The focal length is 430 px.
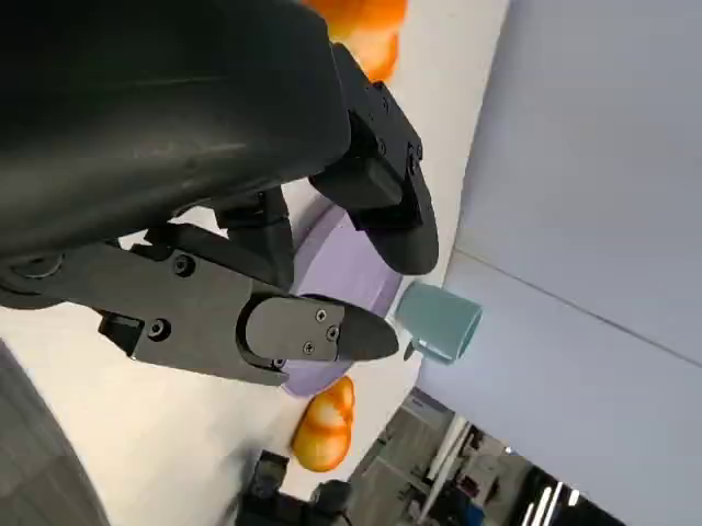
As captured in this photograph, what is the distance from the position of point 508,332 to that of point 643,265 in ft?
0.736

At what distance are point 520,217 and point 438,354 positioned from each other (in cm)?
21.4

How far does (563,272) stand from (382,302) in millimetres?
279

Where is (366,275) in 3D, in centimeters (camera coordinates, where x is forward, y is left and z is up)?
(42.2, -1.0, -1.1)

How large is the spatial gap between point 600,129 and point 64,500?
4.743 feet

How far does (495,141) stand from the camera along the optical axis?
540mm

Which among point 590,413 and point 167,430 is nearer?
point 167,430

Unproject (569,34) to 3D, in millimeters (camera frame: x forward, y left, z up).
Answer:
(435, -217, 236)

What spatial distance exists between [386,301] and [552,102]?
0.952ft

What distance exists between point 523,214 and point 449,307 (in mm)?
160

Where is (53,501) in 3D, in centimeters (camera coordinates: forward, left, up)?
(109.5, 77.8, -61.0)

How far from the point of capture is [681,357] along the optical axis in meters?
0.520

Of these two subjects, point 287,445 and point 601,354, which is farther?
point 601,354

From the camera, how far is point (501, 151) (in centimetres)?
54.1

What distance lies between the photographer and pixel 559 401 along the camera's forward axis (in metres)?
0.669

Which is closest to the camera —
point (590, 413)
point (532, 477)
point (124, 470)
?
point (124, 470)

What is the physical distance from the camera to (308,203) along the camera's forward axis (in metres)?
0.308

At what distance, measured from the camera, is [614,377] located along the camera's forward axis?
23.19 inches

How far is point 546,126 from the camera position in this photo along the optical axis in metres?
0.493

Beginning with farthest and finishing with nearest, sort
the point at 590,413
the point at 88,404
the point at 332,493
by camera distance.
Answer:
the point at 590,413
the point at 332,493
the point at 88,404

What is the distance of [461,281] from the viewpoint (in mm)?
683

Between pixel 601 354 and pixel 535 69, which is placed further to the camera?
pixel 601 354

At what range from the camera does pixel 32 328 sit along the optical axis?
167 mm
